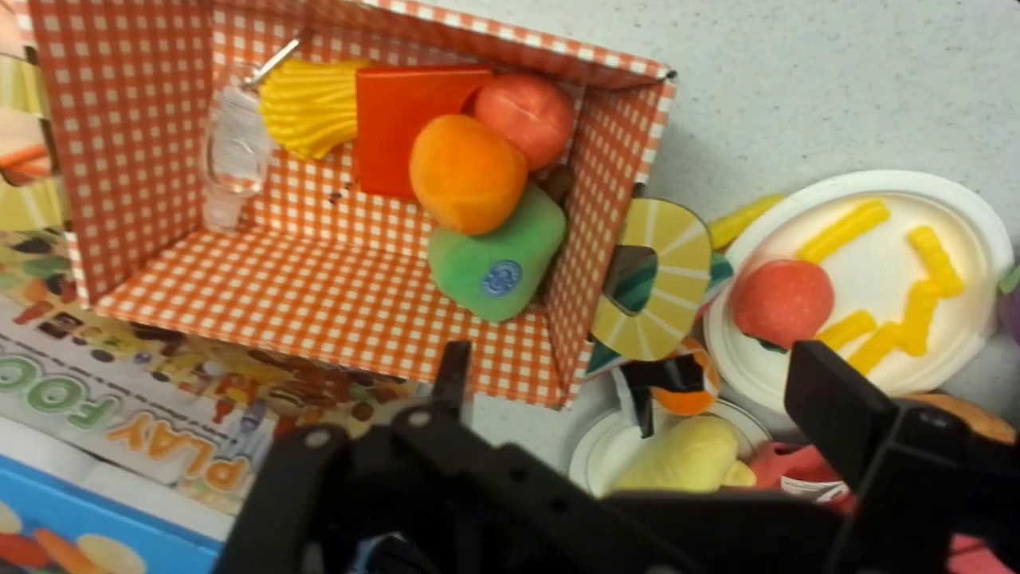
- Please check if the orange ball @ column 468, row 166's width goes beyond 10 cm. Write 1 for yes and 0 for no.
- 0
- Checking: how far is the plate @ column 872, row 268 from the green plushie @ column 487, row 265? (Unit: cm)
- 24.4 cm
